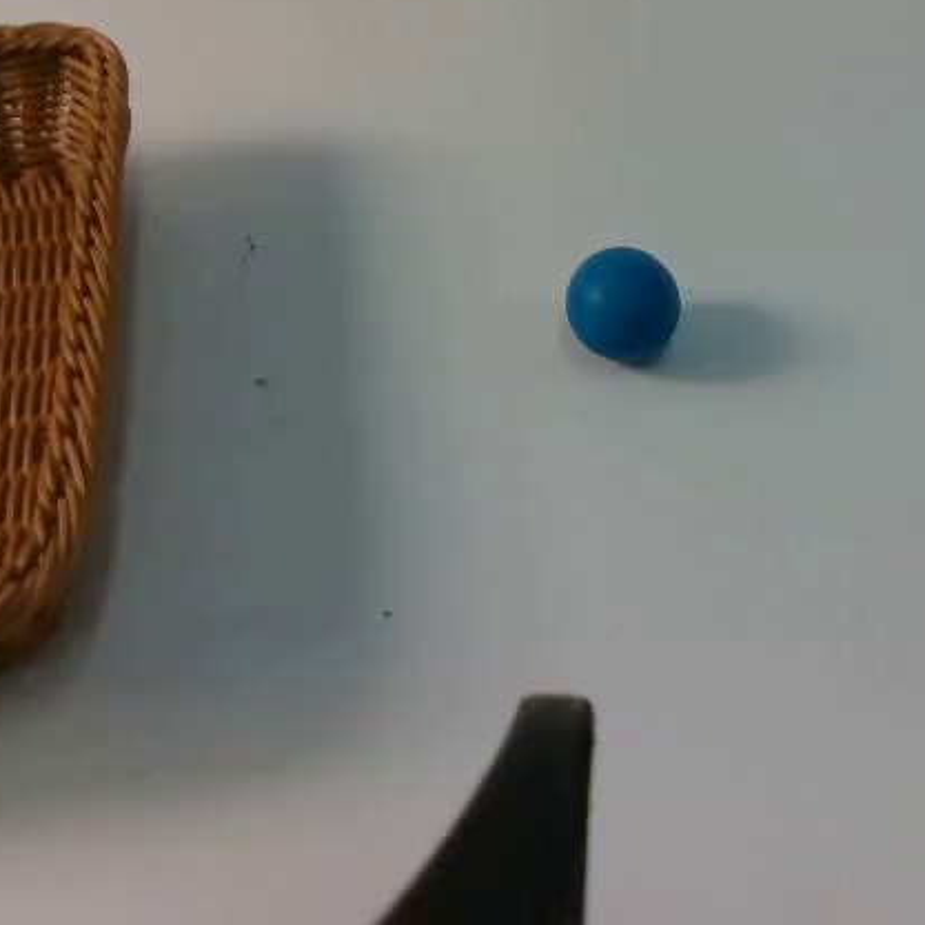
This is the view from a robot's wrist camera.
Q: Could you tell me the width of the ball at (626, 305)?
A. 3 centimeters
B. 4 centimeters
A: B. 4 centimeters
